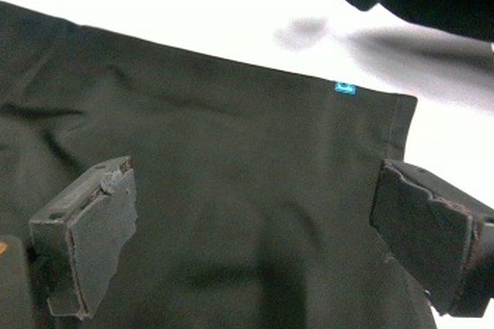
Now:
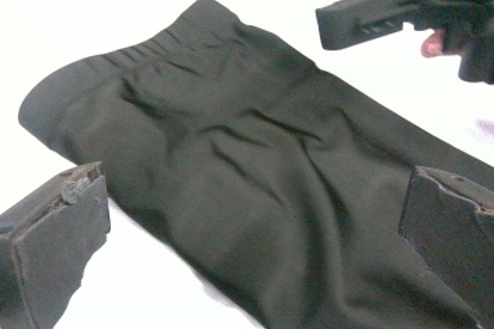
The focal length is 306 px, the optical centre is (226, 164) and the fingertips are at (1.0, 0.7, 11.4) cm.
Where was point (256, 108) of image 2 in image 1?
[10, 100]
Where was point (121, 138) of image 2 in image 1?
out of view
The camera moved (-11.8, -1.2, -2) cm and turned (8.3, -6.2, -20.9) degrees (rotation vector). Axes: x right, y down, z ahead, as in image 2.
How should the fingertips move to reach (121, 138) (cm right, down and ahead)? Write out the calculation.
Same point in image 1: out of view, so can't triangulate
Depth by eye ≈ 17.8 cm
Right of the camera = (x − centre x) × depth ÷ focal length = (121 − 226) × 17.8 ÷ 306 = -6.1 cm
Down from the camera = (y − centre y) × depth ÷ focal length = (138 − 164) × 17.8 ÷ 306 = -1.5 cm
From the fingertips = (right, down, depth) − fingertips = (-6.1, -1.5, 17.8) − (1.0, 0.7, 11.4) = (-7.1, -2.2, 6.4) cm
Would the fingertips close on that exact spot? no
